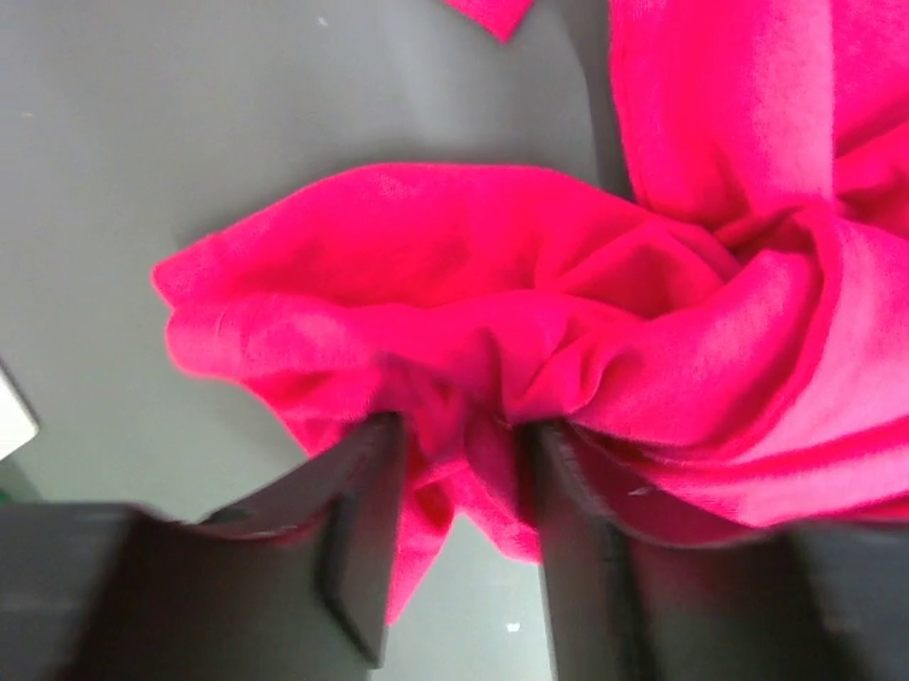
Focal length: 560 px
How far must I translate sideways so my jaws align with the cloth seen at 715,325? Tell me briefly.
Maybe 5 centimetres to the right.

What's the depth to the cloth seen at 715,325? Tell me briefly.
10 centimetres from the camera.

